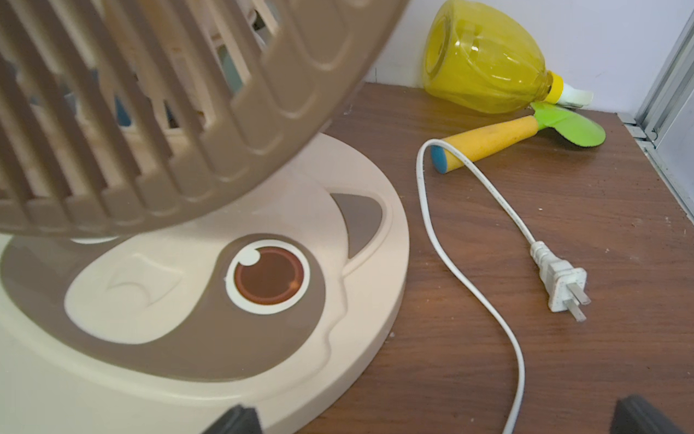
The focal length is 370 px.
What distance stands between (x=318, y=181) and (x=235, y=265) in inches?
3.18

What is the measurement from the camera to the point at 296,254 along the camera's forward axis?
20.5cm

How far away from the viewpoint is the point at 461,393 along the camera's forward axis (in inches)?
7.03

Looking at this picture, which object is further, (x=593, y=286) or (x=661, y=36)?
(x=661, y=36)

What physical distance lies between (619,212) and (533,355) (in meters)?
0.157

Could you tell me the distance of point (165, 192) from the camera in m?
0.093

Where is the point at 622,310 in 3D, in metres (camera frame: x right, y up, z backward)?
(0.173, -0.056, -0.204)

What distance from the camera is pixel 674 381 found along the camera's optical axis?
174 mm

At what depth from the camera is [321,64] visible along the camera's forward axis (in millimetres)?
67

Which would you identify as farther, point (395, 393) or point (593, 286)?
point (593, 286)

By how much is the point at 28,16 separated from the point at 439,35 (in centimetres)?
30.2

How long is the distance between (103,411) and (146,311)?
0.036 m

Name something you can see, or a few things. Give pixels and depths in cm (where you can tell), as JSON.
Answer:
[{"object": "beige fan", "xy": [166, 326], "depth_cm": 17.7}, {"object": "plug", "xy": [563, 282], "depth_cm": 19.6}, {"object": "white cord", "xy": [522, 376]}]

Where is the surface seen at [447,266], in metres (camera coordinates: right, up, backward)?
(0.066, -0.030, -0.228)

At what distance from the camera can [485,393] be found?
0.178 m

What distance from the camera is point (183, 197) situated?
9.2cm

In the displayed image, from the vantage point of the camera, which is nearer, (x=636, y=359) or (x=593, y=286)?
(x=636, y=359)

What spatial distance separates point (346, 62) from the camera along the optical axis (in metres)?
0.065
